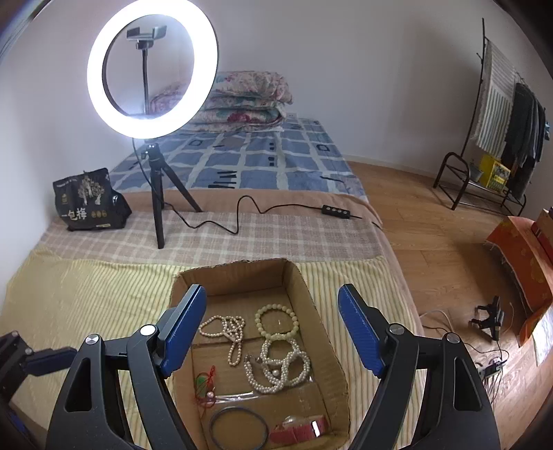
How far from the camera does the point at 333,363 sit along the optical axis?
196mm

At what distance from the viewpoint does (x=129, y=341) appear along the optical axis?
0.06m

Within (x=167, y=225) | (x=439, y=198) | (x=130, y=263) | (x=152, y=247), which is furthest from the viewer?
(x=439, y=198)

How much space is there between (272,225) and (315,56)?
1331mm

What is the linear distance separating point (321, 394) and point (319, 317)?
0.11 metres

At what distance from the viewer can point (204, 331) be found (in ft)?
0.86

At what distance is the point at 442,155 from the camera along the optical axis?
139.4cm

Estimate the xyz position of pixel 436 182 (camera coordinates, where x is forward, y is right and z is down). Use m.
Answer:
(1.362, 1.376, -0.403)

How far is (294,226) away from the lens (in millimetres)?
446

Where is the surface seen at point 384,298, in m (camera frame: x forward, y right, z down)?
(0.311, 0.190, 0.115)

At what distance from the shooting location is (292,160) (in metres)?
0.74

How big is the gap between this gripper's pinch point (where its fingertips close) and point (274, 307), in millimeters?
181

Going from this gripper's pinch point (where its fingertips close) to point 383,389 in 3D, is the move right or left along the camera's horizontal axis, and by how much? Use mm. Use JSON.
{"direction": "right", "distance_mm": 32}

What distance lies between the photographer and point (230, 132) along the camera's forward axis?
987mm

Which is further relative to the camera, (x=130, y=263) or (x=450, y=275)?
(x=450, y=275)

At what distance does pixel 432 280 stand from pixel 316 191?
695mm

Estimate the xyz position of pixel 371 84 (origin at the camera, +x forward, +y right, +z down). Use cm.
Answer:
(113.8, 70.7, -103.7)

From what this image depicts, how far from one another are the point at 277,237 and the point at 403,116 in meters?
1.59

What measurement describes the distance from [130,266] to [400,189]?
1564 mm

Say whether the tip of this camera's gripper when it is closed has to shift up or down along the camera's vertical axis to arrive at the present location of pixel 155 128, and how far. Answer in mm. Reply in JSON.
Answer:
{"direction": "up", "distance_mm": 206}

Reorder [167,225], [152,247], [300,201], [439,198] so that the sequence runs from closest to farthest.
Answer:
[152,247], [167,225], [300,201], [439,198]

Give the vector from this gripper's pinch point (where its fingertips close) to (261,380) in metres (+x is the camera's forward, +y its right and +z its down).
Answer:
(0.090, -0.015, 0.152)

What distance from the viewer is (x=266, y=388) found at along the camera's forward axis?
0.21 m

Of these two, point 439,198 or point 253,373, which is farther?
point 439,198

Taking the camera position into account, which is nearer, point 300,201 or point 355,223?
point 355,223

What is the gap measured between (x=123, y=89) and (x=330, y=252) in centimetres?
108.7

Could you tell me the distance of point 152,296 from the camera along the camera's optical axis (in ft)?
0.98
